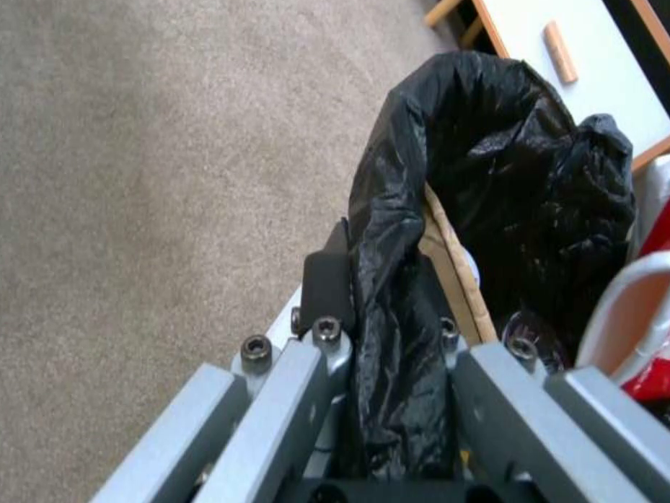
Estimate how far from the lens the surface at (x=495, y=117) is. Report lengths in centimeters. It's 15.9 centimeters away.
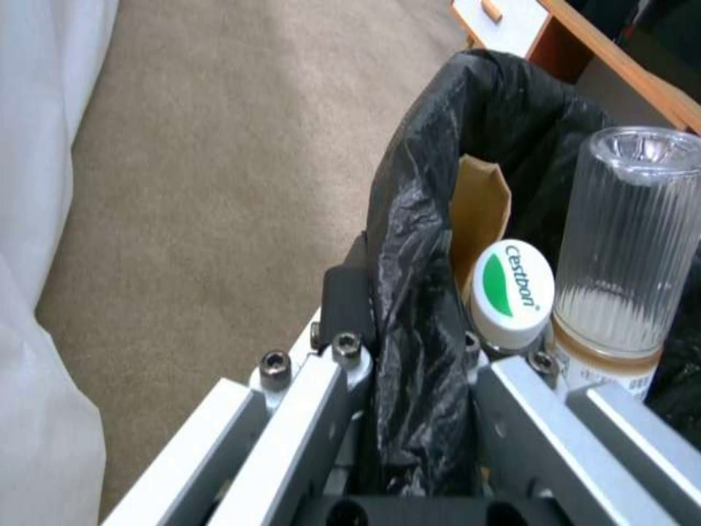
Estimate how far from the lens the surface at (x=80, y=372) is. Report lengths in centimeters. It's 42.1 centimeters away.
